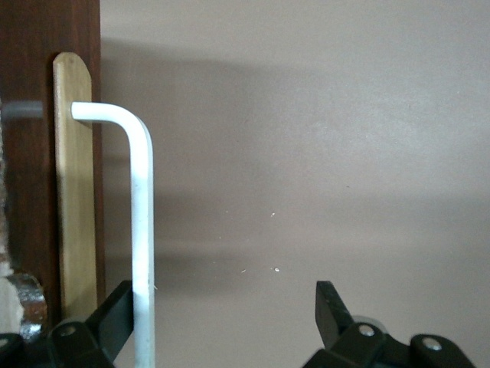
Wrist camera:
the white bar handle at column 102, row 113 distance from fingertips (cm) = 11.4
